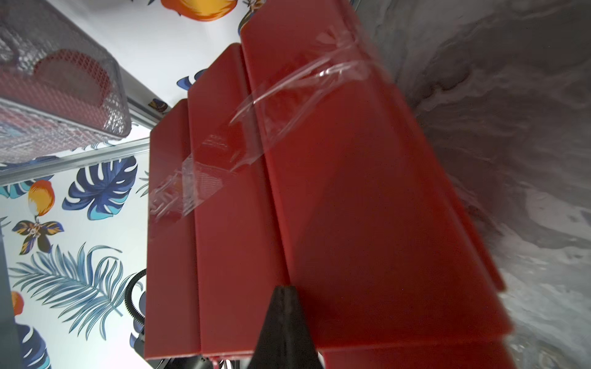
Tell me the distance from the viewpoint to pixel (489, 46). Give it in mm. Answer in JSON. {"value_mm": 128}
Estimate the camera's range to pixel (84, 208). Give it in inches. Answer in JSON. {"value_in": 24}
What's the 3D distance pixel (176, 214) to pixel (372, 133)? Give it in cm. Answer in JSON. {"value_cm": 15}
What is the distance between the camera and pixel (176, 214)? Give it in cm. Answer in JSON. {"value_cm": 16}
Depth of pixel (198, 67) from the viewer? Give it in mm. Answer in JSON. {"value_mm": 370}
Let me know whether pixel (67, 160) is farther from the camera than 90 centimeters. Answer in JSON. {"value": false}
